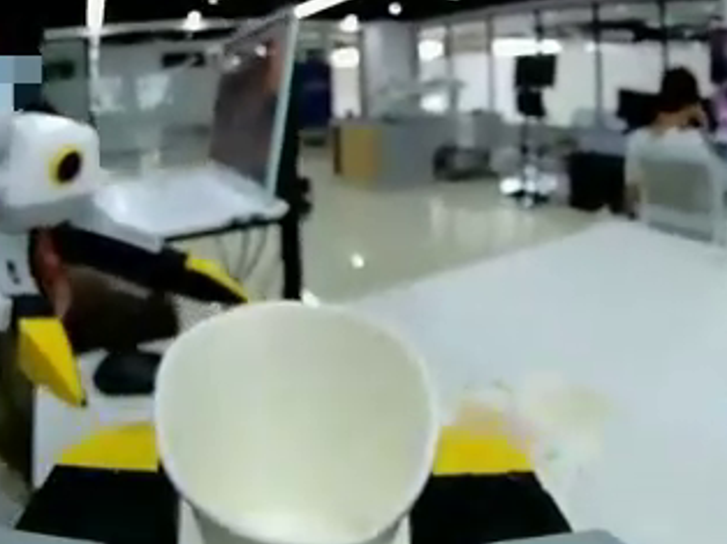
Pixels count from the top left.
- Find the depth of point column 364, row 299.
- 27in
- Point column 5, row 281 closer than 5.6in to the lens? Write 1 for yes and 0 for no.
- 0
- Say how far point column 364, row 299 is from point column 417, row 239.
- 129in
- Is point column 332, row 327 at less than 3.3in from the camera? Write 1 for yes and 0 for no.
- 0
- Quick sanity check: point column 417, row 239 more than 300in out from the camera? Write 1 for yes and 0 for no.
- 0
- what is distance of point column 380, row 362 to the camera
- 4in
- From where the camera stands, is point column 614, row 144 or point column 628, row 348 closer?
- point column 628, row 348
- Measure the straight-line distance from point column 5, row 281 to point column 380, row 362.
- 8in
